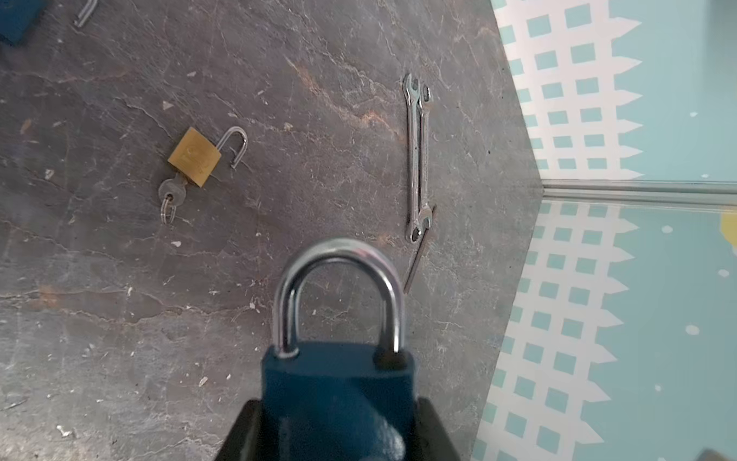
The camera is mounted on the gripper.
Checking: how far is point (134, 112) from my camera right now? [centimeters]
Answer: 18.5
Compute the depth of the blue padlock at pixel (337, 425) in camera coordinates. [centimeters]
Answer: 8.6
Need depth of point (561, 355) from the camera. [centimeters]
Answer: 68.3
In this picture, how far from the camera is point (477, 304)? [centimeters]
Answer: 58.5
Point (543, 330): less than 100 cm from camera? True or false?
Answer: true
